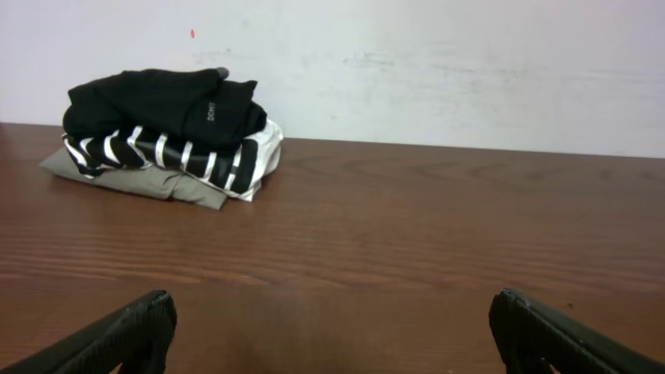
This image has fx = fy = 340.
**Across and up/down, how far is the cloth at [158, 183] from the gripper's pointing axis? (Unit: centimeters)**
Left: 20.9 centimeters / down: 9.9 centimeters.

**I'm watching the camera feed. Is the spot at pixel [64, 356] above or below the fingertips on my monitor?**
Below.

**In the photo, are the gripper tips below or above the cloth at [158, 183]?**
Below.

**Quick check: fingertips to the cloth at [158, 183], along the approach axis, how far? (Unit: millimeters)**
288 millimeters.

